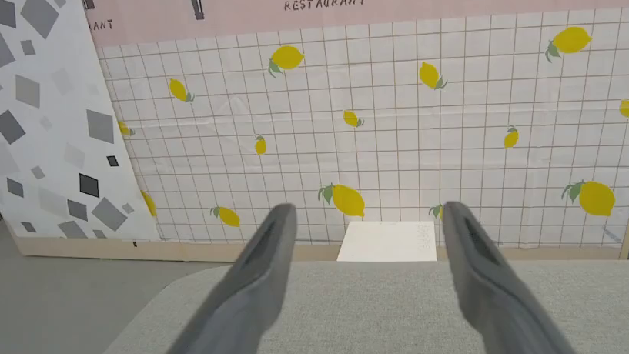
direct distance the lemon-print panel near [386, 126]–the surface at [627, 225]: 63.0 cm.
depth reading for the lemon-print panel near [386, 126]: 88.1 cm.
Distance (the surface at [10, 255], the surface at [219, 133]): 101.2 cm.
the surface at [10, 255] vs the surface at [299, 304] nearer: The surface at [299, 304].
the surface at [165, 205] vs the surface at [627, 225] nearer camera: The surface at [627, 225].
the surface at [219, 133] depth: 98.9 cm.
